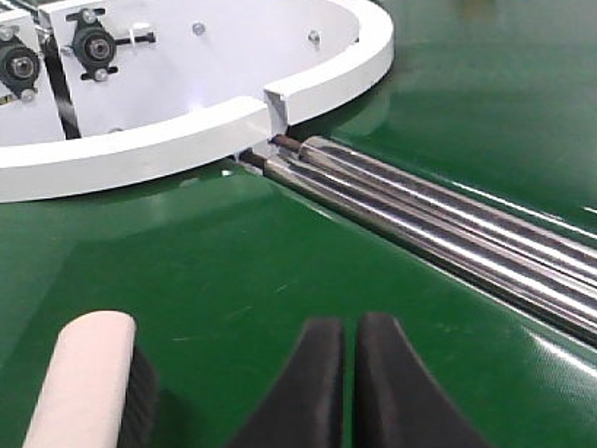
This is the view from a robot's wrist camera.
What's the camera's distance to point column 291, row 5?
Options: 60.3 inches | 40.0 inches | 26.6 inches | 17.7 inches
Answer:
40.0 inches
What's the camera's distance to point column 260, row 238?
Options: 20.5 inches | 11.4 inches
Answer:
20.5 inches
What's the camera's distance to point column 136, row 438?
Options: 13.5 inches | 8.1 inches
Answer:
13.5 inches
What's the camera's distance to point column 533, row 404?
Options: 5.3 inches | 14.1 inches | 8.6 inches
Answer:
14.1 inches
